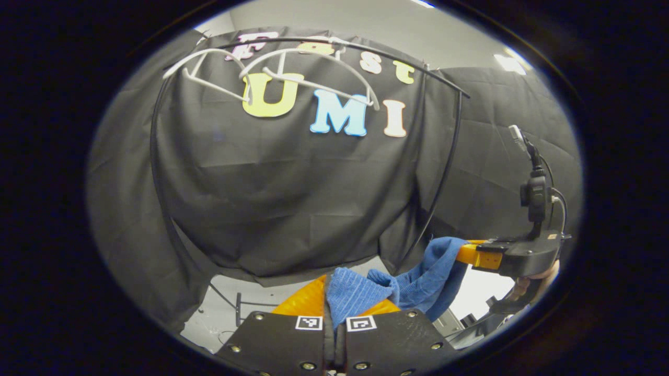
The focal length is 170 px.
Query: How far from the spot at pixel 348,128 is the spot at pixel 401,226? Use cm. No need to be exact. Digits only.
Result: 94
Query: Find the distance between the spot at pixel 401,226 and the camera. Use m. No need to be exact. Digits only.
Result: 1.26
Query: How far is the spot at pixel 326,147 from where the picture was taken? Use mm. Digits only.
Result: 881
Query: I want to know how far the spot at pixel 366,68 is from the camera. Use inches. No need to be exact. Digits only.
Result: 28
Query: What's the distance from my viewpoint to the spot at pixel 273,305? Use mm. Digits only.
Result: 813
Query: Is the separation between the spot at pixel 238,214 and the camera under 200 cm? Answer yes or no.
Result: Yes.
